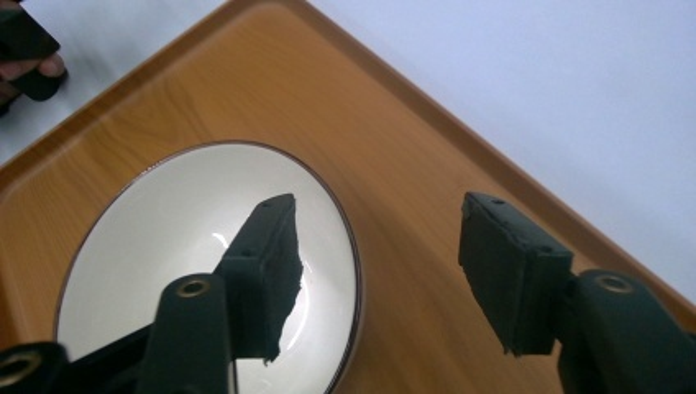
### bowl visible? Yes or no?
Yes.

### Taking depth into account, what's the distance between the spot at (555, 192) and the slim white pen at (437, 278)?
There isn't a slim white pen in this view.

